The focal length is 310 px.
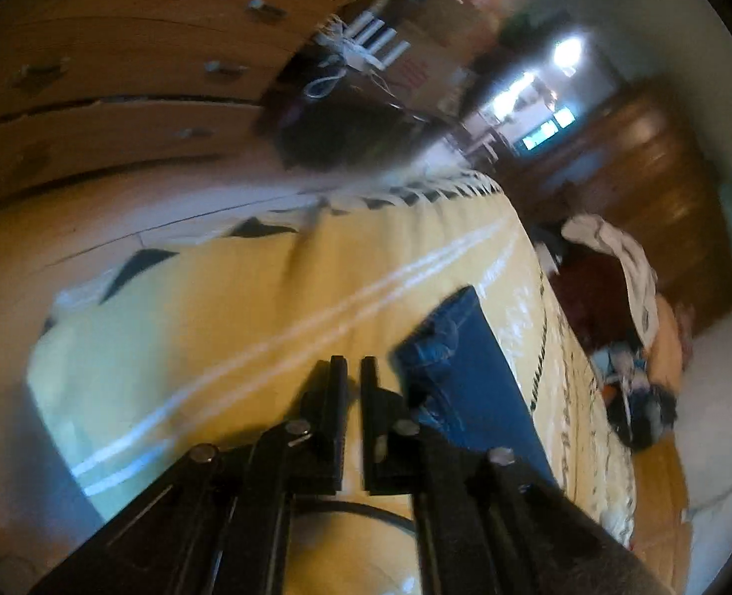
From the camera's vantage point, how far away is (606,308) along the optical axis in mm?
1292

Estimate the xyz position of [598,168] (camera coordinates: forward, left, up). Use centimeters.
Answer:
(144.3, -153.7, 83.4)

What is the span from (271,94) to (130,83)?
527 mm

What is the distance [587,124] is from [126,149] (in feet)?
8.004

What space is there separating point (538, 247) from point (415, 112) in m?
0.998

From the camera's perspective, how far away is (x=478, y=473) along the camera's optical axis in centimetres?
6.5

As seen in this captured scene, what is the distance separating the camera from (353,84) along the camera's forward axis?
863 millimetres

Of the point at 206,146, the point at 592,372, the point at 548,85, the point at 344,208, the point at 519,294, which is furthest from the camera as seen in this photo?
the point at 548,85

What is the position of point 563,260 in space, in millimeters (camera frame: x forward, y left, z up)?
(1429, -1092, 200)

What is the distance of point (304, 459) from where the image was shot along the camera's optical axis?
2.78 inches

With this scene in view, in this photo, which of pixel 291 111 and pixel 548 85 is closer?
pixel 291 111

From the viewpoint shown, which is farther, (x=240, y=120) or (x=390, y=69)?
(x=390, y=69)

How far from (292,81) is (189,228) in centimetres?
59.5

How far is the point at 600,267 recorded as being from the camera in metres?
1.267

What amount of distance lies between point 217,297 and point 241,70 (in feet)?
2.493

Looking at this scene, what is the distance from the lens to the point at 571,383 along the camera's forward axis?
0.666 meters

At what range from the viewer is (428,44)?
0.973 m

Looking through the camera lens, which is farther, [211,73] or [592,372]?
[592,372]

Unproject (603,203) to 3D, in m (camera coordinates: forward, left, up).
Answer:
(1.466, -1.546, 0.598)

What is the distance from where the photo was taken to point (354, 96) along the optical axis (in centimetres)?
91.7

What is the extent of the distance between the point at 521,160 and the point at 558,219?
1.716 ft

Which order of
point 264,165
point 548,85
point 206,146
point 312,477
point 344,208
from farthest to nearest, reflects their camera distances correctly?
point 548,85
point 264,165
point 206,146
point 344,208
point 312,477

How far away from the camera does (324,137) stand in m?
1.039
